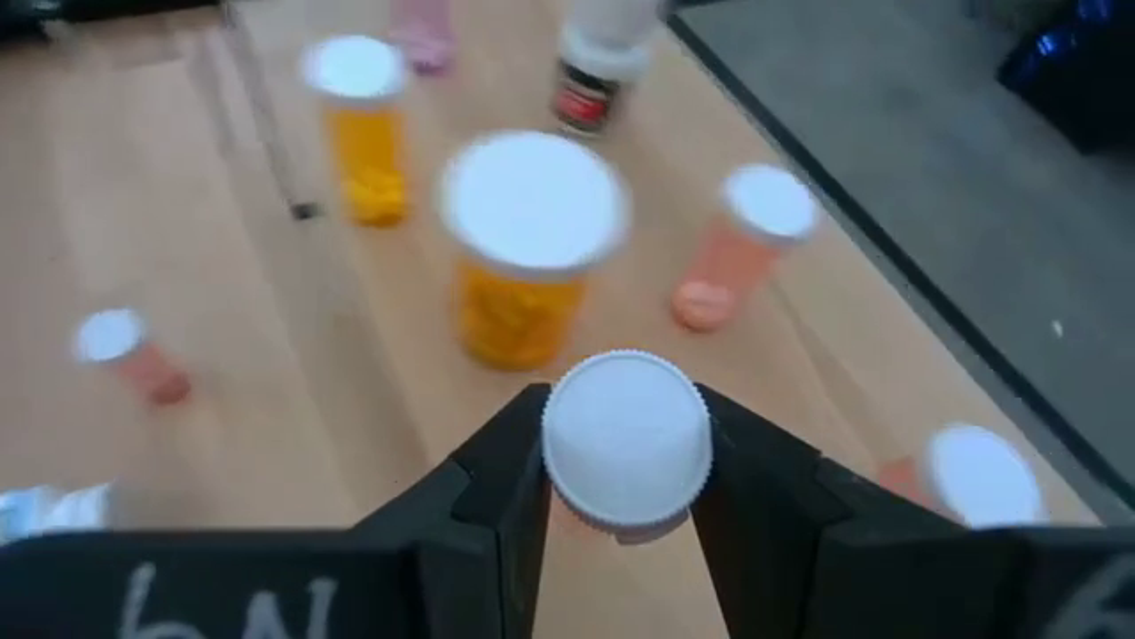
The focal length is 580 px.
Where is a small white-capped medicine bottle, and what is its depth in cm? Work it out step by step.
Pixel: (625, 442)
Edge pixels: (563, 377), (690, 505)
Span in the image = √((690 − 563)² + (505 − 377)²) = 180 px
Real span ≈ 2.7 cm
Distance from the camera = focal length × real span ÷ span in the image = 580 × 2.7 ÷ 180 = 8.7 cm
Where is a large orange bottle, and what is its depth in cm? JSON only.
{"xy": [525, 244], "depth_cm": 13.6}
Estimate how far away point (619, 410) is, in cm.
9.1
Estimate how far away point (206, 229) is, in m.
0.36
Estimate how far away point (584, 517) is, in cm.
8.6
